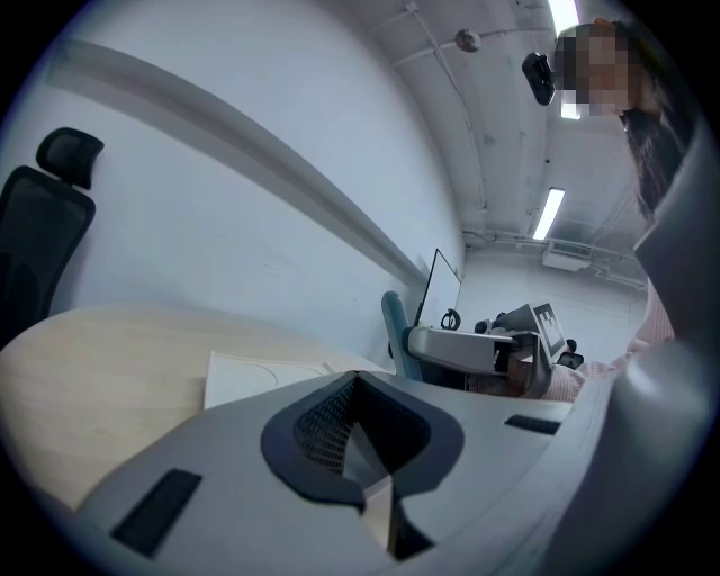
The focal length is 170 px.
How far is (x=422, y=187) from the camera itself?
1461mm

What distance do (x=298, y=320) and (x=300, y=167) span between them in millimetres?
775

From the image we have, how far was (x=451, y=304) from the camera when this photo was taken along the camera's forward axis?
2055 mm

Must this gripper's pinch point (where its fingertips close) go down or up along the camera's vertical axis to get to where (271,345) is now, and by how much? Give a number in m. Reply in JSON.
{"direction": "down", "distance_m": 0.145}

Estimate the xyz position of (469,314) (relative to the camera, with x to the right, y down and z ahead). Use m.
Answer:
(2.408, 0.609, 3.329)

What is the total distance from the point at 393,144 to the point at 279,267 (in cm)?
117.7

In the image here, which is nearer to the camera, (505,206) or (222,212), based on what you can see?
(222,212)

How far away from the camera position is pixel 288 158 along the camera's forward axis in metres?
0.600

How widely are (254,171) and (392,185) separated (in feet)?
2.867

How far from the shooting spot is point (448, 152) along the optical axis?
1.716m

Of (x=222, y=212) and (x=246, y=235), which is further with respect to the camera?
(x=246, y=235)

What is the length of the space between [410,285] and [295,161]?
1583 millimetres

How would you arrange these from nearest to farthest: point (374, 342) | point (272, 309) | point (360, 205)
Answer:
point (272, 309) → point (360, 205) → point (374, 342)

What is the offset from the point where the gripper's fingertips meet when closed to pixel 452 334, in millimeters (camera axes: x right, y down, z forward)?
(64, -16, 10)

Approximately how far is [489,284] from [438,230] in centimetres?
244.2

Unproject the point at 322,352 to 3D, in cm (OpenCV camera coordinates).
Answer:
(-14.7, 25.7, 62.7)

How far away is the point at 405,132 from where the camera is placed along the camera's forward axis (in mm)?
1128

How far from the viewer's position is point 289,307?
2.787ft

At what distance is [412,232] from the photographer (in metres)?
1.405

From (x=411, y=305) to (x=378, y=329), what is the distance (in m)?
0.631

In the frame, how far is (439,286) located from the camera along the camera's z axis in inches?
64.78

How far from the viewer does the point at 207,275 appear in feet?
1.778

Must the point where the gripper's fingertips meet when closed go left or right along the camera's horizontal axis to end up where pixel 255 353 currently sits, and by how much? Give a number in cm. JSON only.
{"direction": "left", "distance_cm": 30.7}

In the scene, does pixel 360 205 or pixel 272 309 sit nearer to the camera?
pixel 272 309

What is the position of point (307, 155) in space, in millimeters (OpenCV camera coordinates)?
(-224, -561, 602)

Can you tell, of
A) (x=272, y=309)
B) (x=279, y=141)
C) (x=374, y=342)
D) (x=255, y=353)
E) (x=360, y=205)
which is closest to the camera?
(x=255, y=353)

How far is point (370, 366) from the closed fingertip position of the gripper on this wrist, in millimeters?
585
